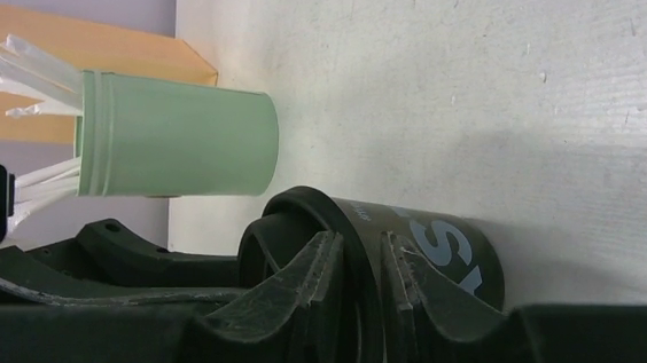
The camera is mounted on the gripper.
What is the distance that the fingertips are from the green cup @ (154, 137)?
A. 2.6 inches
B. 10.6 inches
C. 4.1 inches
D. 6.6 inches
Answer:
B
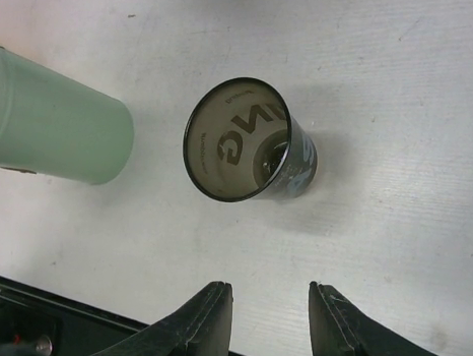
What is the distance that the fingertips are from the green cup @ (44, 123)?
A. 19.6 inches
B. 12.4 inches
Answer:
B
